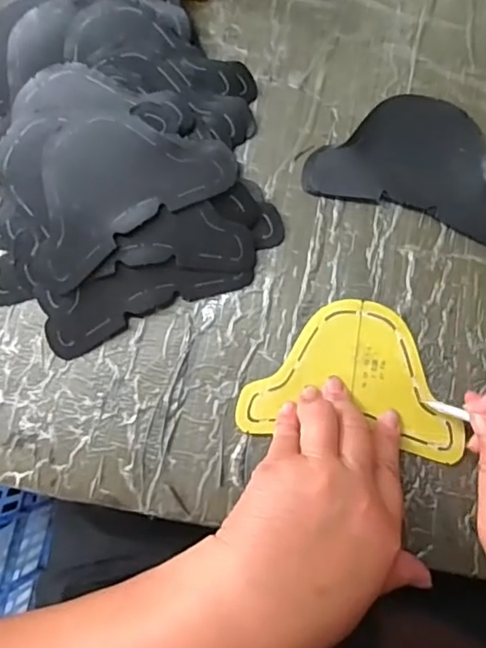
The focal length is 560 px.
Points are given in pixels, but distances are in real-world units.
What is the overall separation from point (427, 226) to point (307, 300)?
9.5 centimetres

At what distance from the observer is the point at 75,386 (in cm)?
37.1

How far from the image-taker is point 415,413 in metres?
0.34

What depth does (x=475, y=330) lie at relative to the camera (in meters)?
0.35

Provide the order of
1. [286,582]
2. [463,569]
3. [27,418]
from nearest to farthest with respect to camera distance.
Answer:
[286,582] → [463,569] → [27,418]

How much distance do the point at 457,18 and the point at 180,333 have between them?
306 mm

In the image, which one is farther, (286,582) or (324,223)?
(324,223)

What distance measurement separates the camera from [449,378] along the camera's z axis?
1.130 ft

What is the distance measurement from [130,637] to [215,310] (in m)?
0.18

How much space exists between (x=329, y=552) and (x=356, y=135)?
0.849 ft

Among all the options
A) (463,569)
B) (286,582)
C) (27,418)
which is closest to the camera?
(286,582)

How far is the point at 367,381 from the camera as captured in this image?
34.9 centimetres

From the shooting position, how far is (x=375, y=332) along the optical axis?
35.2cm

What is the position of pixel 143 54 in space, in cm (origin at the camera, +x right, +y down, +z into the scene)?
(-6.8, -18.6, 37.6)

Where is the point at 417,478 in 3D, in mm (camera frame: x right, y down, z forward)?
(104, 90, 337)

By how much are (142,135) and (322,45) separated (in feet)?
0.51

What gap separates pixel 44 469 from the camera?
364mm

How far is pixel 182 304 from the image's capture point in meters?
0.37

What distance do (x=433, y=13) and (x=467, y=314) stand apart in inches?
9.00

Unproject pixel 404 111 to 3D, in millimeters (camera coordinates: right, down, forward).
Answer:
(112, -148, 368)

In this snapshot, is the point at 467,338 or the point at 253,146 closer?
the point at 467,338

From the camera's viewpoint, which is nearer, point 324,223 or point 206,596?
point 206,596

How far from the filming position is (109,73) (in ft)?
1.22
